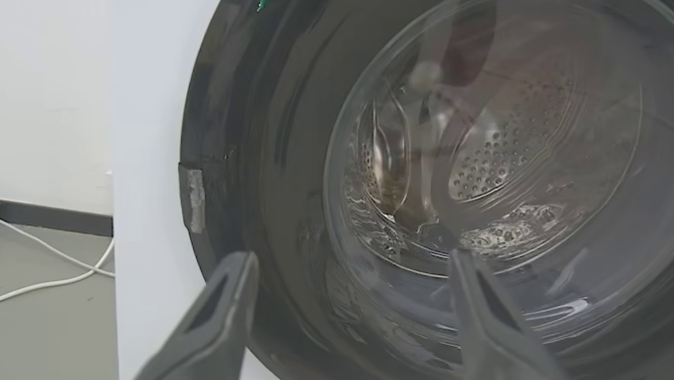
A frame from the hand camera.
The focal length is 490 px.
Q: How far is pixel (509, 254) away from pixel (301, 266)? [m] Format: JSON
A: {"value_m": 0.201}
Q: How far does pixel (301, 320) lie from the point of view of this shot? [m] Format: JSON
A: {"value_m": 0.395}
Q: Please report the distance between the lens and pixel (384, 217). [m] Format: JSON
A: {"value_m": 0.426}
Q: What's the camera's distance to pixel (509, 254)? [m] Format: JSON
A: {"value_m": 0.449}
